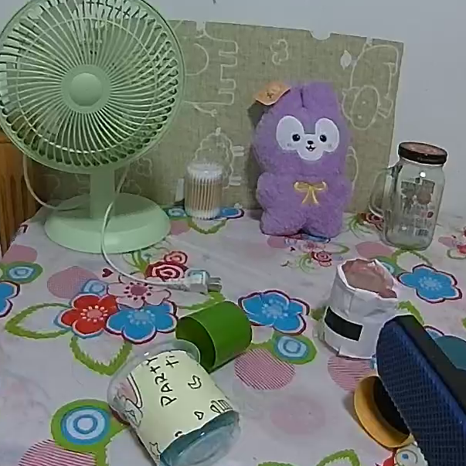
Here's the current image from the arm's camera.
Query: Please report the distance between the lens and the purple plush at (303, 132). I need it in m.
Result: The purple plush at (303, 132) sits about 0.647 m away.
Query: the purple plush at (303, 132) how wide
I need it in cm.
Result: I'd say 12.5 cm.
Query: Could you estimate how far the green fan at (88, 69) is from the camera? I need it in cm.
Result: I'd estimate 48.4 cm.
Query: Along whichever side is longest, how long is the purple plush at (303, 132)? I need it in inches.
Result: It measures roughly 8.4 in.
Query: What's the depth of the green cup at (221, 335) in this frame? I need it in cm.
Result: About 37.9 cm from the camera.
